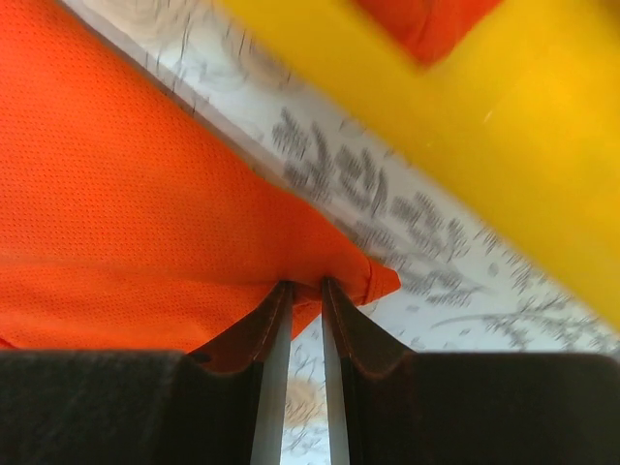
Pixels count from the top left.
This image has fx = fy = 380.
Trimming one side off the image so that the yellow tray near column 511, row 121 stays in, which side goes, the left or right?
left
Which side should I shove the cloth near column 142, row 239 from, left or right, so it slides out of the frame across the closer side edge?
right
